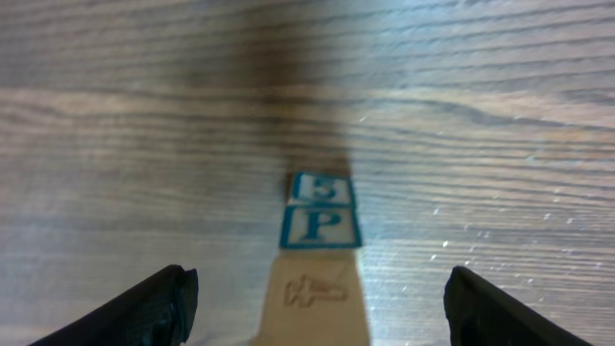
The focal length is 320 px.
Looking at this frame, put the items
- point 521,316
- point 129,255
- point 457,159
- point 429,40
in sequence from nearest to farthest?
point 521,316 < point 429,40 < point 457,159 < point 129,255

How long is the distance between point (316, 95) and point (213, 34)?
51mm

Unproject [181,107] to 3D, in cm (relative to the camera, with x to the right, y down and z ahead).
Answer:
(-5.9, -3.1, 14.9)

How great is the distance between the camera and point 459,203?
6.47 inches

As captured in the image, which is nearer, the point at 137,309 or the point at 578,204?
the point at 137,309

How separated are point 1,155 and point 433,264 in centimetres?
24.0

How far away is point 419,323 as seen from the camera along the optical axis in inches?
7.92

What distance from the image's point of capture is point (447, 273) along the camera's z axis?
18.4 centimetres

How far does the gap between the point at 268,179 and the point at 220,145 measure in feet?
0.095

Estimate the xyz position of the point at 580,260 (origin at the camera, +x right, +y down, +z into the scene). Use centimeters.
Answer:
(15.6, 5.0, 17.6)

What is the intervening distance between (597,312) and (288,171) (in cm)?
21.1

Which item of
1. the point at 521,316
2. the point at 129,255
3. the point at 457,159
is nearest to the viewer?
the point at 521,316

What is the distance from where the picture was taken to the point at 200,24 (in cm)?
13.4

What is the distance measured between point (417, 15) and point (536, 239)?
138 millimetres

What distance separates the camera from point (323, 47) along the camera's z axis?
136mm

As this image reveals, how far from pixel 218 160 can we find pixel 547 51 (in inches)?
6.18

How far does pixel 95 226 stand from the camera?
179 mm

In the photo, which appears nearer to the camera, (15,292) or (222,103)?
(222,103)

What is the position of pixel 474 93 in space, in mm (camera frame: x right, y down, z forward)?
(76, -36, 141)

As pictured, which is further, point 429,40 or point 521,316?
point 429,40

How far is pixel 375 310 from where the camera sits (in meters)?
0.198

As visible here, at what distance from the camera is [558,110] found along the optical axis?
0.143 m

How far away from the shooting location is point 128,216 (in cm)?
17.5
